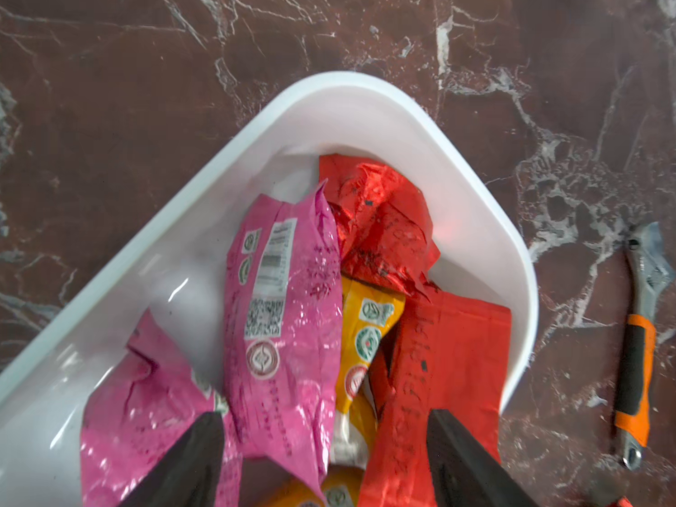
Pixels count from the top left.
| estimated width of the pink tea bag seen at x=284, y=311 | 2.0 inches |
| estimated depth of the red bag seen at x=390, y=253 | 5.9 inches |
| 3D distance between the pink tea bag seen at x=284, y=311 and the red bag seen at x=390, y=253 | 2.3 inches |
